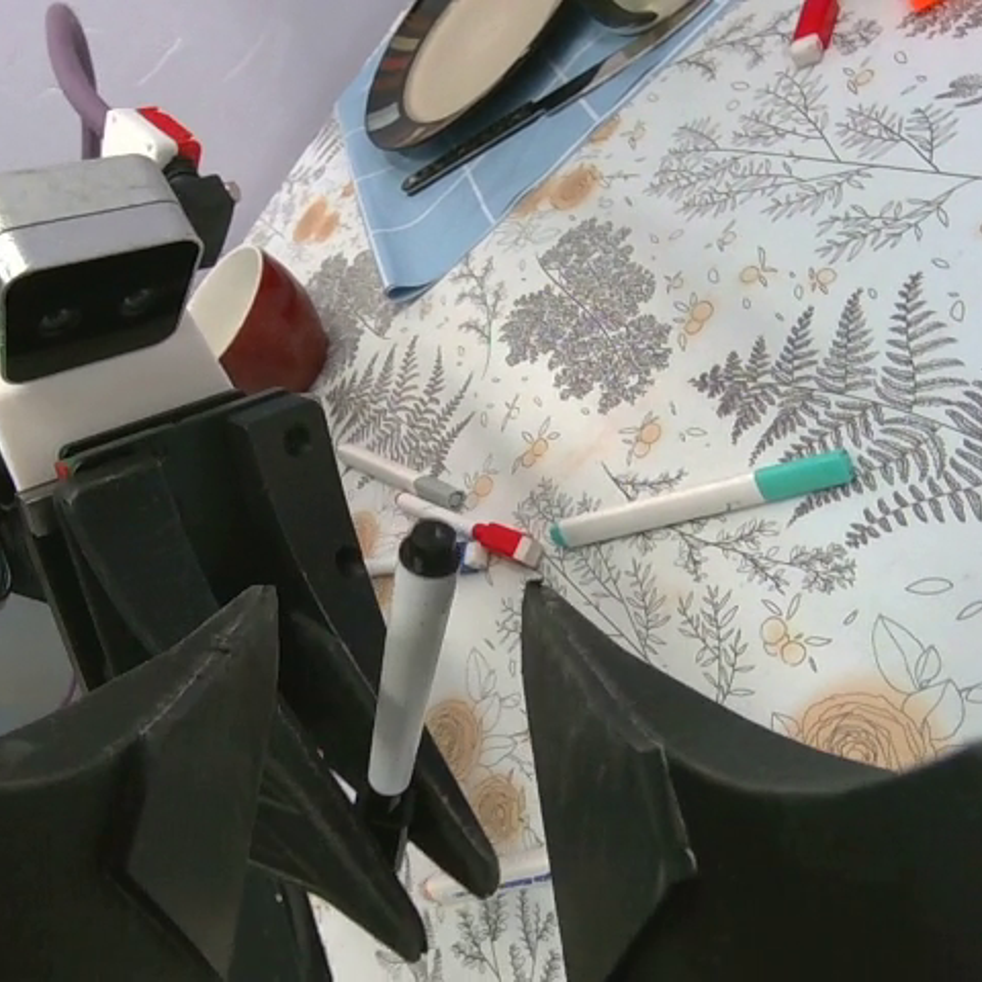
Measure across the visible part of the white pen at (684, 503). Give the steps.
Actual size ≈ 12.1 cm
Endpoints: (550, 535), (851, 465)
Apparent size = √((851 − 550)² + (535 − 465)²) = 309 px
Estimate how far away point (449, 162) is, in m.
0.554
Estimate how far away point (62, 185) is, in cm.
15.2
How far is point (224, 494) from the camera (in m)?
0.197
